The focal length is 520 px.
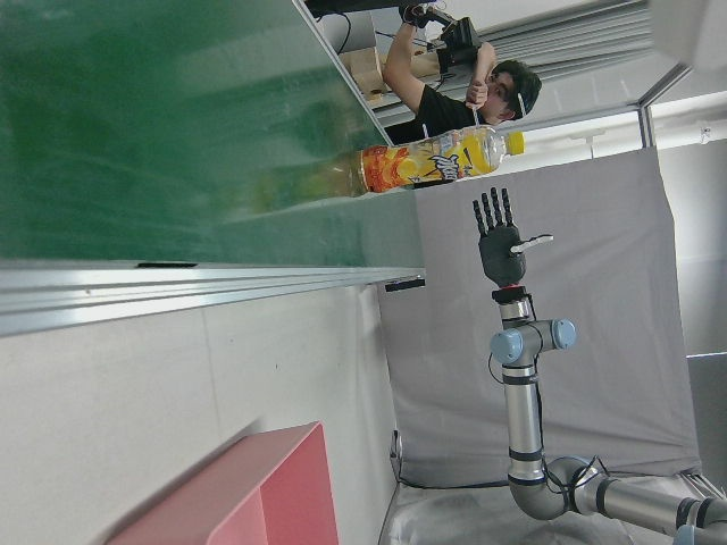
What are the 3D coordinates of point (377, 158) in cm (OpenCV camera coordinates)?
(1.8, -16.0, 73.6)

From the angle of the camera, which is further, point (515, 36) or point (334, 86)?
point (515, 36)

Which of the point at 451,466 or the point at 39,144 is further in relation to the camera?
the point at 451,466

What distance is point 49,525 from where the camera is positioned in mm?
385

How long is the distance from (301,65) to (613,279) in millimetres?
1438

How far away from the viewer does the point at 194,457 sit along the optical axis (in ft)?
1.911

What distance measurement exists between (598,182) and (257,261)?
1564 mm

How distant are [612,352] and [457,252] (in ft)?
1.880

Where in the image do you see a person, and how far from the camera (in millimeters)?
(444,111), 2018 millimeters

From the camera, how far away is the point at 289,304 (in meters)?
0.935

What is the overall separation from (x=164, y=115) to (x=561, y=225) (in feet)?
5.249

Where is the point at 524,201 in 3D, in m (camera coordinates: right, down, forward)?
(0.511, -0.226, 1.684)

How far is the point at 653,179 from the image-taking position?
1.611 m

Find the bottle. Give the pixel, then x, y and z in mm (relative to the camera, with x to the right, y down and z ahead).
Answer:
[426,169], at (85, -141, 725)

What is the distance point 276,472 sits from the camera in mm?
722

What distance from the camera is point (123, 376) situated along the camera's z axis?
487mm

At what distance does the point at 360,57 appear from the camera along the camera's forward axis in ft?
5.974

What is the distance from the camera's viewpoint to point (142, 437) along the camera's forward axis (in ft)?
1.643
